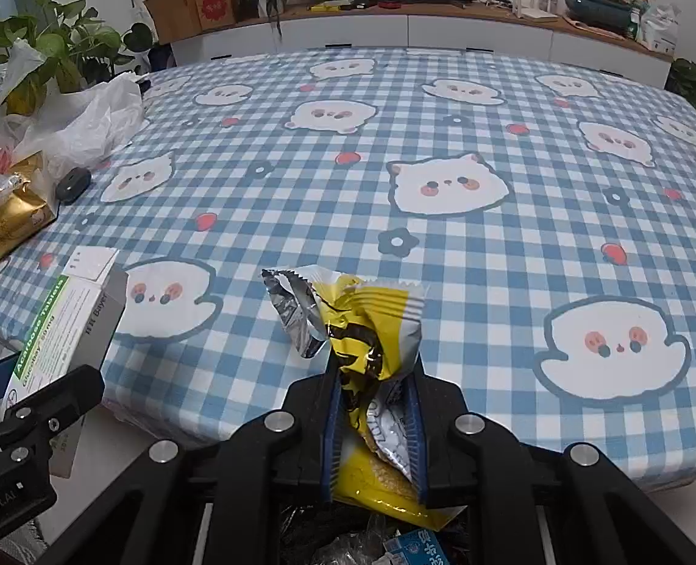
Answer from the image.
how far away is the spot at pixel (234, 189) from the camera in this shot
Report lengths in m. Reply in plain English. Estimated at 0.337 meters.
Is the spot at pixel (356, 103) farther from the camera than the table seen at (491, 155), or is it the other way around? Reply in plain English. The spot at pixel (356, 103), by depth.
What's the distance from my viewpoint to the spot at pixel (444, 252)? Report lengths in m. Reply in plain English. Roughly 0.262 meters.
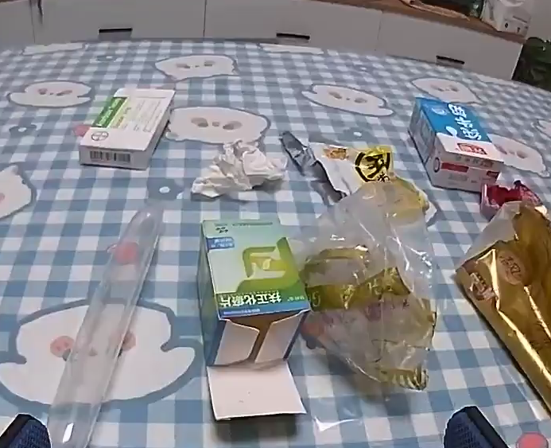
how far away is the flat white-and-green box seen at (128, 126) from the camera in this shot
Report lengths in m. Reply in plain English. Estimated at 0.420 meters.
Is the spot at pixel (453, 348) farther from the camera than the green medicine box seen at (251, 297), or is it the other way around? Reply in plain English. The spot at pixel (453, 348), by depth.
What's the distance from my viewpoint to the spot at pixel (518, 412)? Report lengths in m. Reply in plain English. Roughly 0.268 meters.
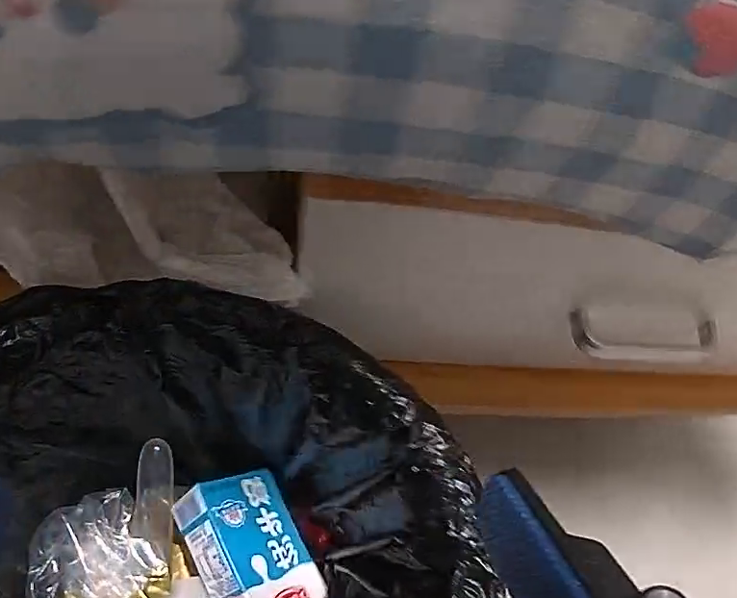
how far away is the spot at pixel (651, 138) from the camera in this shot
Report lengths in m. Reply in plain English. Estimated at 0.137 meters.
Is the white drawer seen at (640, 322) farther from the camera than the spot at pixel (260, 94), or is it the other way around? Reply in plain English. The white drawer seen at (640, 322), by depth.
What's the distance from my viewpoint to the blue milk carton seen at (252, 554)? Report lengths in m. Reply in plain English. Roughly 0.352 meters.
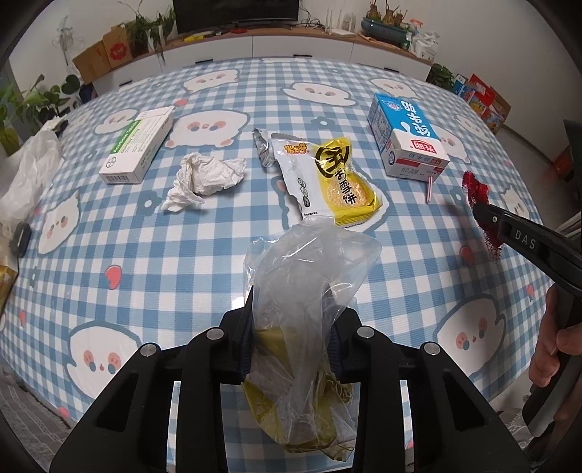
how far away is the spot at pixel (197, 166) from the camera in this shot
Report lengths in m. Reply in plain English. Estimated at 0.171 meters.
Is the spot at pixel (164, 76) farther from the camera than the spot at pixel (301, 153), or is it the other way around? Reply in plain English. The spot at pixel (164, 76), by depth.
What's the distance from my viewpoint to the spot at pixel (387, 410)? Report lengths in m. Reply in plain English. Roughly 0.041 meters.
